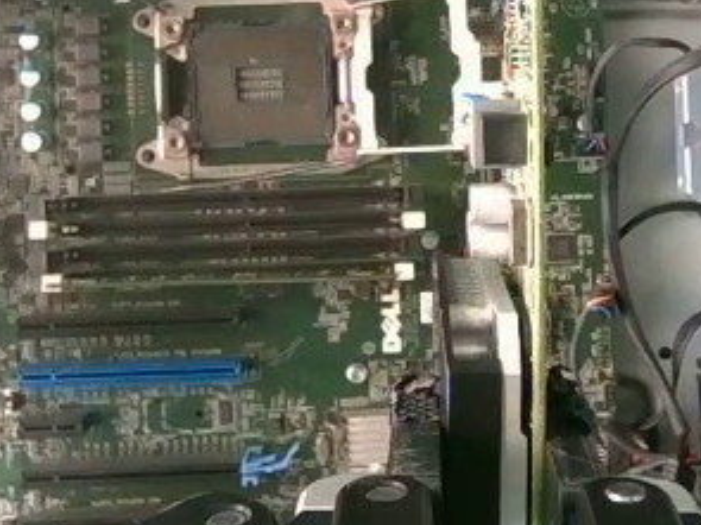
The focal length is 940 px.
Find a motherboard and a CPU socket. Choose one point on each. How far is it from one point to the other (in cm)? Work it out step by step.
Motherboard: pixel (172, 124), depth ≈ 38.3 cm
CPU socket: pixel (262, 70), depth ≈ 38.5 cm
Gap across the image ≈ 4.3 cm
Depth gap = 38.5 − 38.3 = 0.2 cm
Total distance = √(gap across the image² + depth gap²) = √(4.3² + 0.2²) = 4.3 cm
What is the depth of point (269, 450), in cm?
38.5
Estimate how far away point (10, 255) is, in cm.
38.3
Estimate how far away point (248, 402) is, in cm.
38.4
